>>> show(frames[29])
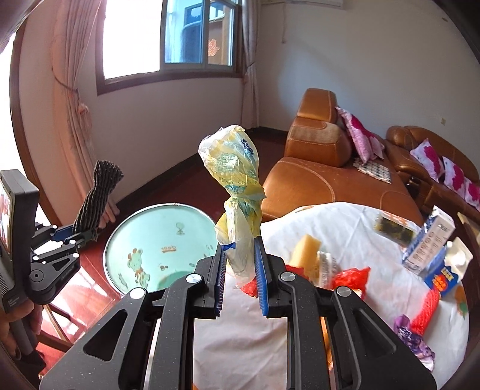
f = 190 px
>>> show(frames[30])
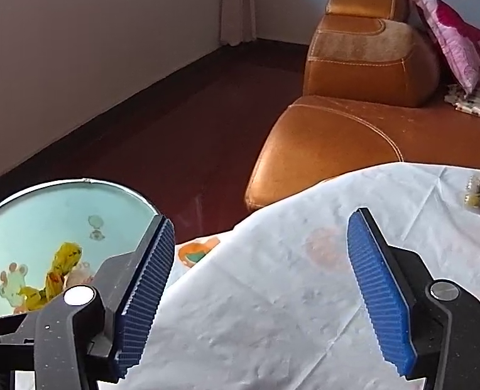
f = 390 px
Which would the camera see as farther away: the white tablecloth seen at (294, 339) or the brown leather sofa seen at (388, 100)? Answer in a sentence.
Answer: The brown leather sofa is further.
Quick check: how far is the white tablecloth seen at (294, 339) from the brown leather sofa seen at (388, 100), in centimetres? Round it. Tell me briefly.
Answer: 105 cm or so.
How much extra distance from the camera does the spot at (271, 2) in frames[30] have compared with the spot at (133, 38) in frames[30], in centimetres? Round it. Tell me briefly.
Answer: 76 cm more distance.
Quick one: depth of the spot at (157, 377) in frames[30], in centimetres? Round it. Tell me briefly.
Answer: 23 cm from the camera.
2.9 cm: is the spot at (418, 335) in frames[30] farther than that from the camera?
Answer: yes
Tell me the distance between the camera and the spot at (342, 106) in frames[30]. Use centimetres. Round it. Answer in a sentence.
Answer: The spot at (342, 106) in frames[30] sits about 109 cm away.
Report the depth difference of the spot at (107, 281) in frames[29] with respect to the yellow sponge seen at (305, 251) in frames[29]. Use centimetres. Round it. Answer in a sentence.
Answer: I'd say 51 cm.
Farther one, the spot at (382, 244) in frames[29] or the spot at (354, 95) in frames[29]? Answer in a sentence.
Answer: It's the spot at (354, 95) in frames[29].
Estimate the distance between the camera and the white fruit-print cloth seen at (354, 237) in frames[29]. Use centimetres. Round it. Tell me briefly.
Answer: Roughly 30 cm.
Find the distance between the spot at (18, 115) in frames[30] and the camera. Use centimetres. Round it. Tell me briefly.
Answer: 125 cm.
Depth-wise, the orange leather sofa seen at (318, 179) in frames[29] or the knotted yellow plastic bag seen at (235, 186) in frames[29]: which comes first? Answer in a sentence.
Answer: The knotted yellow plastic bag is nearer the lens.
